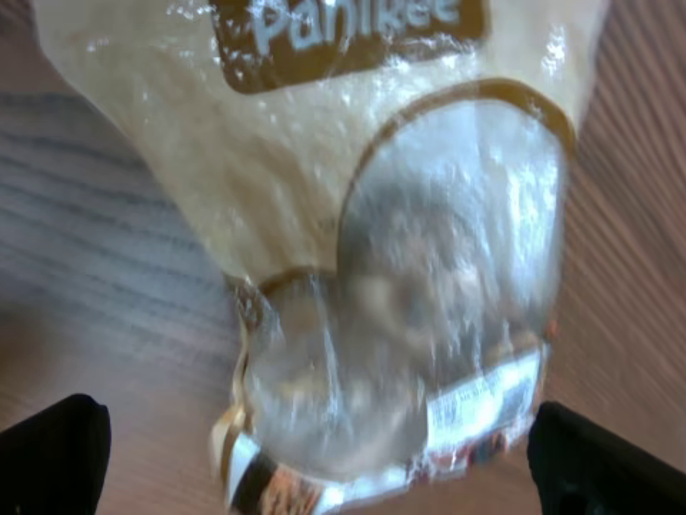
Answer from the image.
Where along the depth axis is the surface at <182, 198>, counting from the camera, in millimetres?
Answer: 142
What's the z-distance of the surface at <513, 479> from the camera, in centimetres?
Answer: 25.4
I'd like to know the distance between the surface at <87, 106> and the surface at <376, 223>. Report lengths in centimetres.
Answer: 8.9
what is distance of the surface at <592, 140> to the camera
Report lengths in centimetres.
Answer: 16.1
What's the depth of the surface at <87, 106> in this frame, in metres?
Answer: 0.128
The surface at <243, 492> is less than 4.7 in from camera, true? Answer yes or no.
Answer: no
